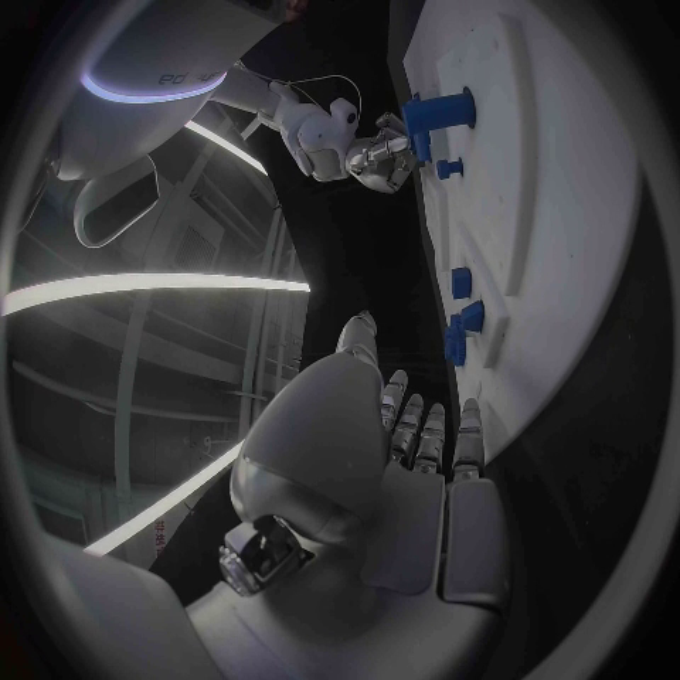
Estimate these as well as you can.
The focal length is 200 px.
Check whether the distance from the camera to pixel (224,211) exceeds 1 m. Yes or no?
Yes.

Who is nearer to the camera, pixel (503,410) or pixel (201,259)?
Pixel (503,410).

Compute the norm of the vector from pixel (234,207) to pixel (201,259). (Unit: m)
0.91 m.

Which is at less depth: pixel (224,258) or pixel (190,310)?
Pixel (190,310).

